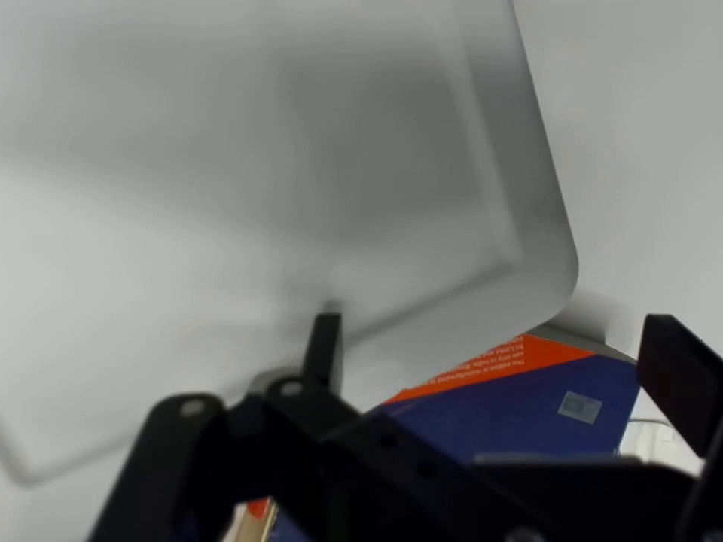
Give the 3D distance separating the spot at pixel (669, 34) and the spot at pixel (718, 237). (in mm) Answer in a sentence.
The distance from the spot at pixel (669, 34) to the spot at pixel (718, 237) is 133 millimeters.
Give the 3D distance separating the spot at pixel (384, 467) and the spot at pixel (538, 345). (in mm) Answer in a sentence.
The distance from the spot at pixel (384, 467) to the spot at pixel (538, 345) is 218 millimeters.
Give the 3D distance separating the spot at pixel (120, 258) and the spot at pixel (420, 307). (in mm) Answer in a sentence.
The distance from the spot at pixel (120, 258) to the spot at pixel (420, 307) is 88 millimeters.
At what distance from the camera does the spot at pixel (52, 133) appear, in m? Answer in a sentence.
In this image, the depth of the spot at pixel (52, 133) is roughly 0.14 meters.
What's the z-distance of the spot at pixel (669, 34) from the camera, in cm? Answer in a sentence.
From where the picture was taken, the spot at pixel (669, 34) is about 32 centimeters away.
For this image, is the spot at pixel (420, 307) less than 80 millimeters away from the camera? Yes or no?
no
